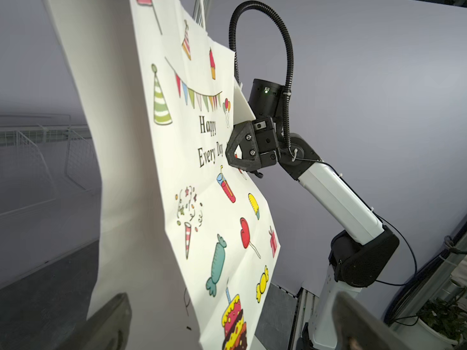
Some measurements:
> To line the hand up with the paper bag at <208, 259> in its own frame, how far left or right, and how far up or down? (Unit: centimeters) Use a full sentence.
The in-plane displacement from the gripper axis to the paper bag at <208, 259> amounts to 1.3 cm to the left and 3.0 cm down.
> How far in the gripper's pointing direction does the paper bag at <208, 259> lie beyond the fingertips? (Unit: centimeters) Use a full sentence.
To be level with the paper bag at <208, 259>, the gripper must still advance 5.5 cm.
